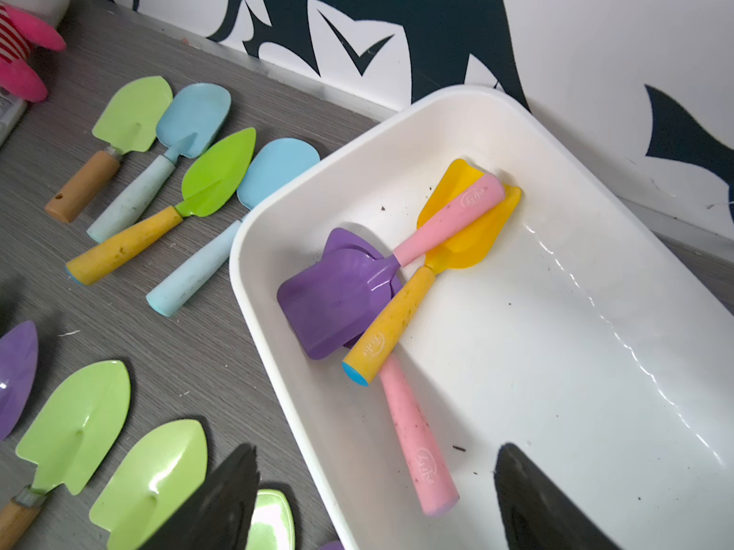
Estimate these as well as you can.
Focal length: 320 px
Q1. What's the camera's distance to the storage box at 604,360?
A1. ~23.2 centimetres

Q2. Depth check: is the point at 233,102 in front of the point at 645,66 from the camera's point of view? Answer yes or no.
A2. no

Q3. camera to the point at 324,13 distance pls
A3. ~31.6 centimetres

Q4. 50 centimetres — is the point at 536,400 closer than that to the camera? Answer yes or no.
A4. yes

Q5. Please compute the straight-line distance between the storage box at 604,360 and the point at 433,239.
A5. ~15.8 centimetres

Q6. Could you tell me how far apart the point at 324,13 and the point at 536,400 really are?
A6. ~38.1 centimetres

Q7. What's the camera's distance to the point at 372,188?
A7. ~27.2 centimetres

